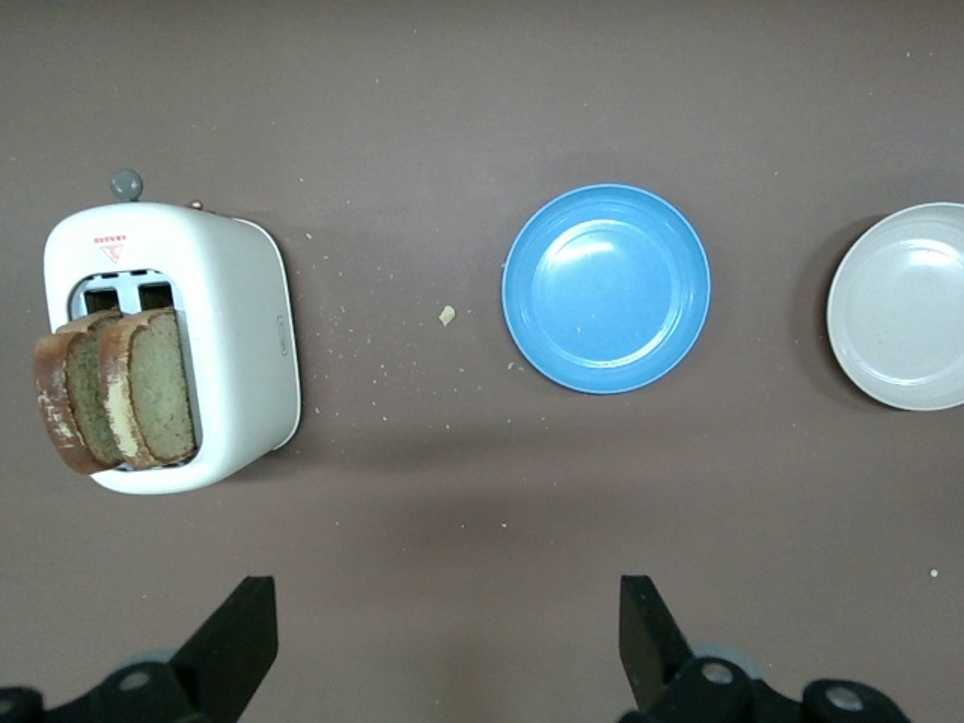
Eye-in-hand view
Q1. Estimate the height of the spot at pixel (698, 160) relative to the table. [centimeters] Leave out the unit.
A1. 0.0

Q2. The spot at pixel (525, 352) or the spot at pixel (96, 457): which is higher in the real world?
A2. spot at pixel (96, 457)

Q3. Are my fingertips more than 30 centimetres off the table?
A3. Yes.

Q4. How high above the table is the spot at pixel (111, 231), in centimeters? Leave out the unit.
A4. 16.4

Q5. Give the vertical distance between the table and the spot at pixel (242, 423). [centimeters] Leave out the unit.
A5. 13.8

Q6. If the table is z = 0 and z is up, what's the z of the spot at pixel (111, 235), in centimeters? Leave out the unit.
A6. 16.4

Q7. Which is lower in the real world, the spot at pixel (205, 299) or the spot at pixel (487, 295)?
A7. spot at pixel (487, 295)

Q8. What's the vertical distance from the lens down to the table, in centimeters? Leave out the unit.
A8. 58.9

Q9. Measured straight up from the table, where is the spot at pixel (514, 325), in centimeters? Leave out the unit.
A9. 2.0

